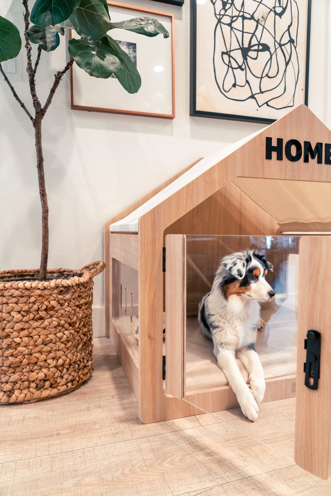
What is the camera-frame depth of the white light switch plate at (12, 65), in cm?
117.8
